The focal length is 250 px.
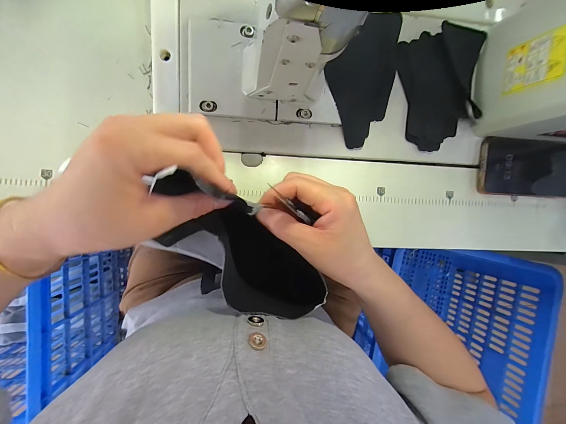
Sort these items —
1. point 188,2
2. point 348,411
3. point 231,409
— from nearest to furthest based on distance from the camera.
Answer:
1. point 231,409
2. point 348,411
3. point 188,2

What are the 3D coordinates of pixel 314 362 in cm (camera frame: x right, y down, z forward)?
(2.2, 10.6, 17.8)

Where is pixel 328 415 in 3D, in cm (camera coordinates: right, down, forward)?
(2.8, 12.7, 15.7)

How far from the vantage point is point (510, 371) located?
0.628 metres

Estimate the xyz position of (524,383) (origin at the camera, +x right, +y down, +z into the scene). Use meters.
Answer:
(0.568, 0.404, 0.592)

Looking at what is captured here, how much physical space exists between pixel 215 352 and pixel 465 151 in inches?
15.22

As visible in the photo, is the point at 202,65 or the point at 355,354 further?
the point at 202,65

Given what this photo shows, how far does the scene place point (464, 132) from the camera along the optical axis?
1.094 feet

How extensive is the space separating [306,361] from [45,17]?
0.446m

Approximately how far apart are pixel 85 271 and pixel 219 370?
22.64 inches

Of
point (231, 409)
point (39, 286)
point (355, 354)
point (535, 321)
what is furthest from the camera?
point (535, 321)

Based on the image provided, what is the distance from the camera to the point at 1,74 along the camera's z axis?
284mm

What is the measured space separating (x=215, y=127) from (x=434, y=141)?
0.921 feet

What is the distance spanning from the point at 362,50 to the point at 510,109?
18.2 centimetres

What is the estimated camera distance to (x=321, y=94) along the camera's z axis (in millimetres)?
303

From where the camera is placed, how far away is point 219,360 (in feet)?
0.516

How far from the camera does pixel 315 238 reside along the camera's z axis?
207 millimetres

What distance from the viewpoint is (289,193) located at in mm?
211

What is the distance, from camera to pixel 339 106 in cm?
31.0

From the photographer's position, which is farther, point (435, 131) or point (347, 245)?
point (435, 131)

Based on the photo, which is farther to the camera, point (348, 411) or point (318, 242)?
point (318, 242)

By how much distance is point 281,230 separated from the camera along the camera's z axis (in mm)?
207
